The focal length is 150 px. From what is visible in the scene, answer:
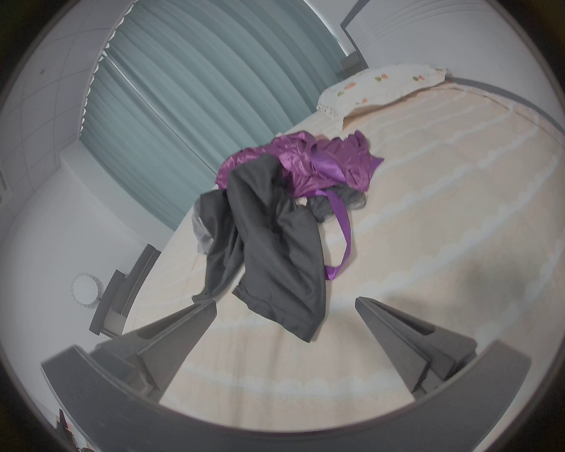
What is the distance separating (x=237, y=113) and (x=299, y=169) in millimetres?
1347

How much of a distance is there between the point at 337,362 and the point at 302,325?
0.047 m

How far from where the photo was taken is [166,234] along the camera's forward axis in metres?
2.304

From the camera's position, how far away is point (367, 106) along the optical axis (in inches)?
13.78

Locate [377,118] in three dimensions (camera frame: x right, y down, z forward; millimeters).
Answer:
(256, -288, 312)

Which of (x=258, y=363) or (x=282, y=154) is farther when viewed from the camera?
(x=282, y=154)

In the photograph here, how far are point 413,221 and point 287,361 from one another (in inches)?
7.50

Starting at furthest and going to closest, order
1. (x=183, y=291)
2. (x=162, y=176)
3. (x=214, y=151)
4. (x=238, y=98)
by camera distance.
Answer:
(x=162, y=176) → (x=214, y=151) → (x=238, y=98) → (x=183, y=291)

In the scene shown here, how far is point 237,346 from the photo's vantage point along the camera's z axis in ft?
0.523

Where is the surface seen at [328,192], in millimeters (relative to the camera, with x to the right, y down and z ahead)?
(69, -51, 219)

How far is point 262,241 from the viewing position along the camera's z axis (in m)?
0.209

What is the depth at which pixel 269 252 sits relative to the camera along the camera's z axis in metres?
0.195

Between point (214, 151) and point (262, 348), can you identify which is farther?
point (214, 151)

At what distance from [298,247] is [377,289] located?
0.104 m

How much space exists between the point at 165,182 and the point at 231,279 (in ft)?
7.204

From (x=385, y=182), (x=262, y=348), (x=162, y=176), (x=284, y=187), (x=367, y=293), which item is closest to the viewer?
(x=367, y=293)

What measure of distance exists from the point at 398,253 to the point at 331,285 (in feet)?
0.241

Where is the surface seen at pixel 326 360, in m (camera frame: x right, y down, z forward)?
(0.038, 0.115, 0.103)

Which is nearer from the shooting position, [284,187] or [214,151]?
[284,187]

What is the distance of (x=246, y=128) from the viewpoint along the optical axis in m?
1.259

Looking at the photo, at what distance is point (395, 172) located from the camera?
0.597ft

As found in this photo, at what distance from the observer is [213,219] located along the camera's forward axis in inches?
11.32

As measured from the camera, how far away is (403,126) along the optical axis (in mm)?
230
